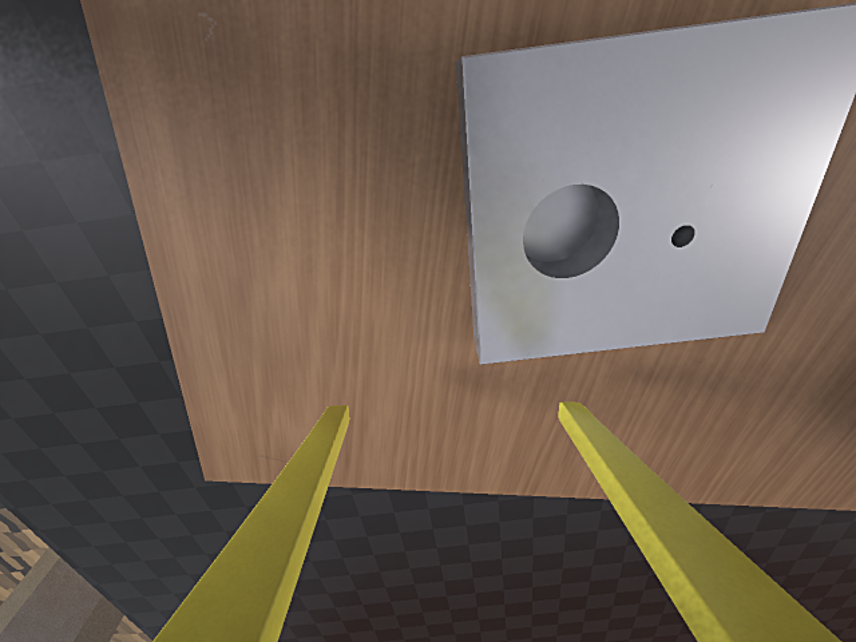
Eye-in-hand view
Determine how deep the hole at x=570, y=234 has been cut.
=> Approximately 1.5 cm.
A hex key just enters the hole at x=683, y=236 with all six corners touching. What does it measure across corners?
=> Approximately 0.7 cm.
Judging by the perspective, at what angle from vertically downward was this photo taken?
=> Approximately 30°.
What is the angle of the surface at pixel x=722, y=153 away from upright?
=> Approximately 90°.
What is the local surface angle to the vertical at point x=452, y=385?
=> Approximately 90°.
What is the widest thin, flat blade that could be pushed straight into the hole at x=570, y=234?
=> Approximately 3.0 cm.
